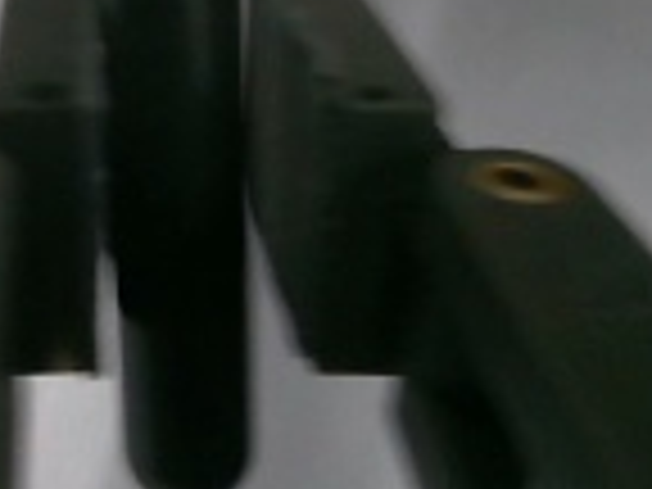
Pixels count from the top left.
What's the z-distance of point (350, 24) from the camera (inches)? 4.0 in
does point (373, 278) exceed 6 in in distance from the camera No
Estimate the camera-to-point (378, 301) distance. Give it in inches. 3.6 in
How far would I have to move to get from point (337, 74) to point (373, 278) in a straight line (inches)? 0.7 in
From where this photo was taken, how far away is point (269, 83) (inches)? 3.9 in
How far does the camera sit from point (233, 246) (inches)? 3.9 in
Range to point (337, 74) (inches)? 3.6 in
